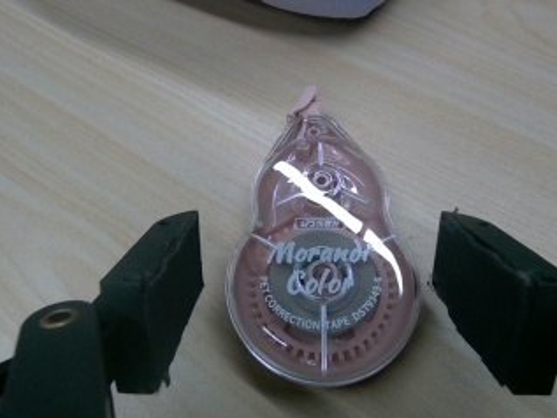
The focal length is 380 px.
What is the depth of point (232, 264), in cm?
9.8
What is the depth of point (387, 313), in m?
0.097
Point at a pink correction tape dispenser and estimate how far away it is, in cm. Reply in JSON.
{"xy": [324, 292], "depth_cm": 9.6}
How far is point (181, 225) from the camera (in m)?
0.085
